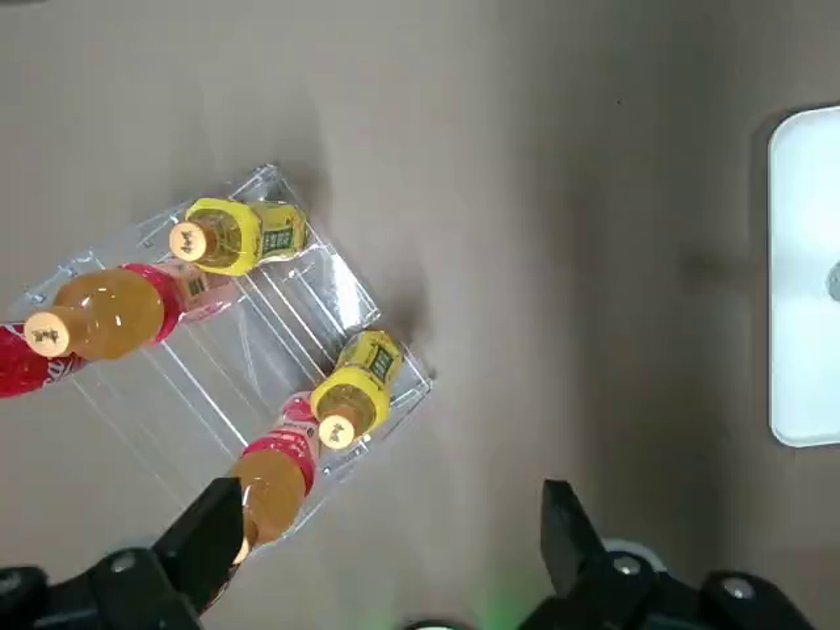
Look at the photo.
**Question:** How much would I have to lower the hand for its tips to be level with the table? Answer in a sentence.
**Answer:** The tips are 443mm up.

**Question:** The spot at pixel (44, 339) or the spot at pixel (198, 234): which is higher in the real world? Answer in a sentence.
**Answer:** It's the spot at pixel (44, 339).

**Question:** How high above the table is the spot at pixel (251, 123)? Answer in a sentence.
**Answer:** Its height is 0mm.

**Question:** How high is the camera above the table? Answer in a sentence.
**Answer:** It's 584mm up.

